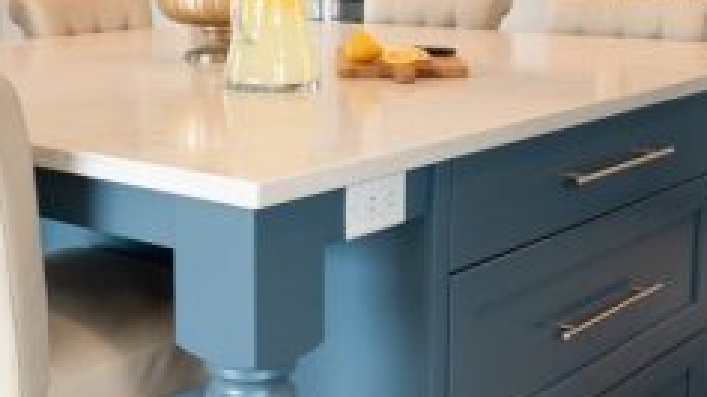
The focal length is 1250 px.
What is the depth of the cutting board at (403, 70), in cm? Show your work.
Opposite edges: (337, 71), (468, 67)
Physical size ≈ 22.7 cm
Apparent size = √((468 − 337)² + (71 − 67)²) = 131 px
Depth = focal length × physical size ÷ apparent size = 1250 × 22.7 ÷ 131 = 216.6 cm
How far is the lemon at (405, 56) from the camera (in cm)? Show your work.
Opposite edges: (382, 55), (427, 55)
Physical size ≈ 7.8 cm
Apparent size = 427 − 382 = 45 px
Depth = focal length × physical size ÷ apparent size = 1250 × 7.8 ÷ 45 = 216.7 cm
